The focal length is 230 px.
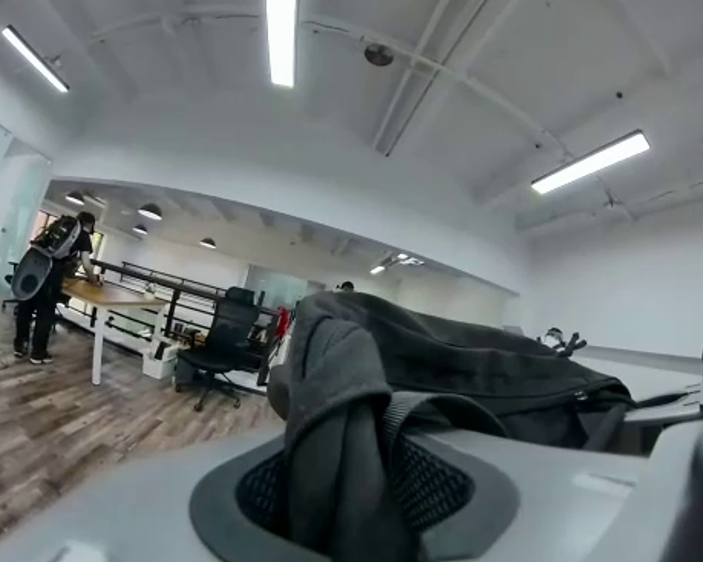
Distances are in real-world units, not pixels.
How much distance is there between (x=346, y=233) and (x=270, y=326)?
1518 millimetres

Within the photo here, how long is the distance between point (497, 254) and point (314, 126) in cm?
338.7

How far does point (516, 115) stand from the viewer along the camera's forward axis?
1.936 meters

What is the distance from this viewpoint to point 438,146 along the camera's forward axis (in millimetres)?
2867

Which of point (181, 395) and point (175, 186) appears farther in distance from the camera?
point (175, 186)

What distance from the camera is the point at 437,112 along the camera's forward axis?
222.9cm

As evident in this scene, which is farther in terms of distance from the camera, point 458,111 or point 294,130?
point 294,130

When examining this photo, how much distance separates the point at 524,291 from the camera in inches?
135.10

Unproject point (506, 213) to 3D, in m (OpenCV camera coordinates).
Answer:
(2.678, -1.226, 3.561)

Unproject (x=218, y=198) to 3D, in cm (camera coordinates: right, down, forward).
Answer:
(-167.6, -107.8, 265.0)

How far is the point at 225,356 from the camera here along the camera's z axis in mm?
2113

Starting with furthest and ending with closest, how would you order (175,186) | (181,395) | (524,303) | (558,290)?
(524,303) > (558,290) > (175,186) > (181,395)

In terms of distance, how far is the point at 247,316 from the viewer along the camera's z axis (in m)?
2.376

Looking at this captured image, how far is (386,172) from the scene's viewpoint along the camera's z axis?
316.4cm

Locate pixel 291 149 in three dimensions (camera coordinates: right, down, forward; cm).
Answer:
(-80.0, -180.2, 291.1)

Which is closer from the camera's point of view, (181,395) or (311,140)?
(181,395)

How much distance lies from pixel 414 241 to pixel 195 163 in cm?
315.6

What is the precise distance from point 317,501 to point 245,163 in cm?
345.0

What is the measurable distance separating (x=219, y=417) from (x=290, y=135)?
3.474 m

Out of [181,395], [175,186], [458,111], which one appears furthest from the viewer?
[175,186]

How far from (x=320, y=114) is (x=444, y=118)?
163.3 centimetres

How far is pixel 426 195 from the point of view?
325.7 cm

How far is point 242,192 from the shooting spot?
2.715 meters
